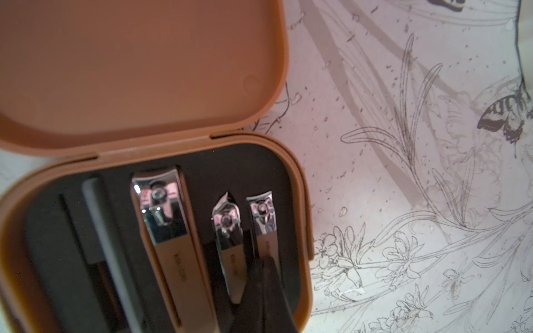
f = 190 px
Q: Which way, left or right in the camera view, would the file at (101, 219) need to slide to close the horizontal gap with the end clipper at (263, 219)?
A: right
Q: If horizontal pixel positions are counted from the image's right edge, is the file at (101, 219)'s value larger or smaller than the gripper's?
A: larger
